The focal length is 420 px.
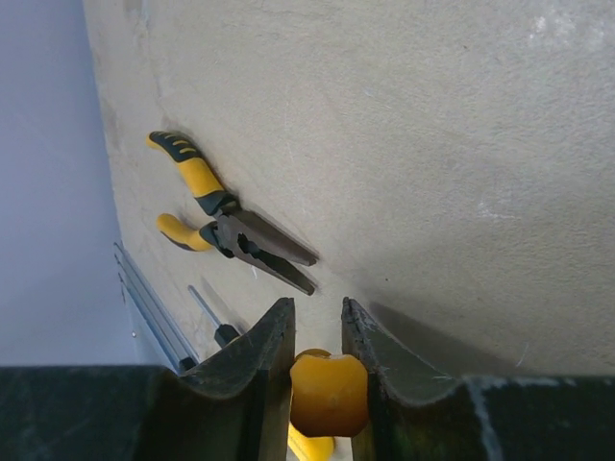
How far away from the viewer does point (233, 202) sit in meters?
0.214

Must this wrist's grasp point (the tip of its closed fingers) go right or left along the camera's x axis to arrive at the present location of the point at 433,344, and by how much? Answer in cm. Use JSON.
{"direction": "right", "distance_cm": 3.7}

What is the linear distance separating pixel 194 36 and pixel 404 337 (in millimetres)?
177

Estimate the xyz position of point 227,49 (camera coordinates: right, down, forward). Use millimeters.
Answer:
(-36, -82, 190)

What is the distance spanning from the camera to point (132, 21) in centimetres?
28.0

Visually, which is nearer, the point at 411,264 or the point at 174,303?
the point at 411,264

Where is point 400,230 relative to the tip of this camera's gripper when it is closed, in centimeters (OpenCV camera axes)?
(2.6, -2.8, -1.7)

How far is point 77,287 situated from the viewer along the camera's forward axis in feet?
1.647

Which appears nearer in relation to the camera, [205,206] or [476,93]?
[476,93]

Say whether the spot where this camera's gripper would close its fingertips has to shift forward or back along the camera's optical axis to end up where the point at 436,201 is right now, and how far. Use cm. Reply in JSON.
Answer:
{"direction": "back", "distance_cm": 3.1}

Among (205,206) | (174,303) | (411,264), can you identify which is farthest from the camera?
(174,303)

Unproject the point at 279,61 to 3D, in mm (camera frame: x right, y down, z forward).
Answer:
(-11, -65, 161)

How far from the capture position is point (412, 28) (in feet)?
0.360

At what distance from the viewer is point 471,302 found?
11.5 cm

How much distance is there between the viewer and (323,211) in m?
0.161

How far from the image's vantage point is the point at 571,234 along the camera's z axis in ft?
0.294

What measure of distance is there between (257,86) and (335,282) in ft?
0.291

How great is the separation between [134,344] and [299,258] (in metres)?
0.504

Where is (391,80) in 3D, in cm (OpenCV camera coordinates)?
(2.4, -4.3, 12.0)

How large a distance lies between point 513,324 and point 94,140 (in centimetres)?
44.3

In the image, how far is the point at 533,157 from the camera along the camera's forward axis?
92mm

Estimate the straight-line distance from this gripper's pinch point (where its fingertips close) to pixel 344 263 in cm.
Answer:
2.2

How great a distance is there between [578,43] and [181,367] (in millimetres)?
387

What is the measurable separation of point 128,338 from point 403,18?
58.2 cm

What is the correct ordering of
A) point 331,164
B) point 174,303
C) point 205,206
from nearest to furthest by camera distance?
1. point 331,164
2. point 205,206
3. point 174,303

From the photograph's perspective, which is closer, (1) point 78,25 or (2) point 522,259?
(2) point 522,259

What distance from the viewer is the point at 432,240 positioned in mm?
121
